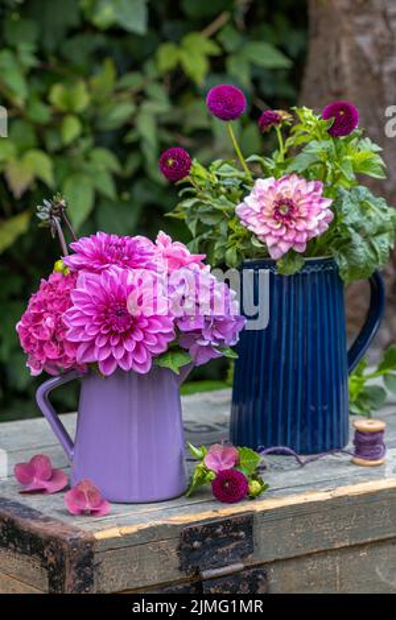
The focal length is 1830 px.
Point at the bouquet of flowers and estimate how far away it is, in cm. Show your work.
Location: (126, 305)
Edges: (31, 300), (242, 318)
Size in the image = sqrt((242 - 31)^2 + (318 - 300)^2) = 212 px
Actual size: about 20.9 cm
Distance = focal length * actual size / size in the image = 1830 * 20.9 / 212 = 180.4 cm
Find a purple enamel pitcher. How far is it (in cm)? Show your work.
Location: (124, 433)
Edges: (67, 372), (181, 494)
Size in the image = sqrt((181 - 67)^2 + (494 - 372)^2) = 167 px
Actual size: about 16.7 cm
Distance = focal length * actual size / size in the image = 1830 * 16.7 / 167 = 183.0 cm
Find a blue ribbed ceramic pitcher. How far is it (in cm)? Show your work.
Location: (298, 360)
Edges: (279, 445), (322, 259)
Size in the image = sqrt((322 - 279)^2 + (445 - 259)^2) = 191 px
Actual size: about 20.8 cm
Distance = focal length * actual size / size in the image = 1830 * 20.8 / 191 = 199.3 cm
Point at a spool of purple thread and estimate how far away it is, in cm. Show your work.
Location: (370, 442)
Edges: (368, 466), (370, 420)
Size in the image = sqrt((370 - 368)^2 + (466 - 420)^2) = 46 px
Actual size: about 5.0 cm
Distance = focal length * actual size / size in the image = 1830 * 5.0 / 46 = 198.9 cm
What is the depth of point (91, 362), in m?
1.811
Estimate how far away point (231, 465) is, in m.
1.846
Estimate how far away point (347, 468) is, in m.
1.959
